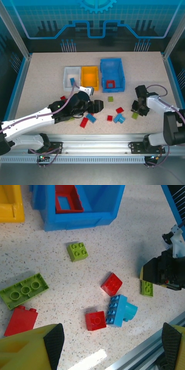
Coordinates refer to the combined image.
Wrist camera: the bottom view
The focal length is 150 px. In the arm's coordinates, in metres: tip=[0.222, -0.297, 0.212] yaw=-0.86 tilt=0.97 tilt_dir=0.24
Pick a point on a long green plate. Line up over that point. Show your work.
Long green plate: at (23, 291)
Spot straight below the gripper: (47, 331)
Offset right in the image ≈ -0.048 m
Offset up in the image ≈ 0.059 m
Image right, in the arm's axes = (cos(yaw), sin(yaw)) = (cos(-0.86), sin(-0.86)) = (0.652, -0.758)
Image up, in the arm's axes = (-sin(yaw), cos(yaw)) = (0.758, 0.652)
Move = offset right × image right + offset up × image up = -0.048 × (0.652, -0.758) + 0.059 × (0.758, 0.652) = (0.013, 0.075) m
New position = tip + move = (0.222, -0.297) + (0.013, 0.075) = (0.235, -0.222) m
Distance to move = √(0.013² + 0.075²) = 0.076 m
Lined up before the move (within 0.02 m)? 0.076 ≥ 0.02, so no
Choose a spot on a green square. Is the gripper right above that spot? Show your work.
Green square: at (78, 251)
Spot straight below the gripper: (47, 331)
Offset right in the image ≈ 0.031 m
Offset up in the image ≈ 0.150 m
Image right, in the arm's axes = (cos(yaw), sin(yaw)) = (cos(-0.86), sin(-0.86)) = (0.652, -0.758)
Image up, in the arm's axes = (-sin(yaw), cos(yaw)) = (0.758, 0.652)
Move = offset right × image right + offset up × image up = 0.031 × (0.652, -0.758) + 0.150 × (0.758, 0.652) = (0.134, 0.074) m
New position = tip + move = (0.222, -0.297) + (0.134, 0.074) = (0.356, -0.223) m
Distance to move = √(0.134² + 0.074²) = 0.153 m
Lined up (within 0.02 m)? 0.153 ≥ 0.02, so no
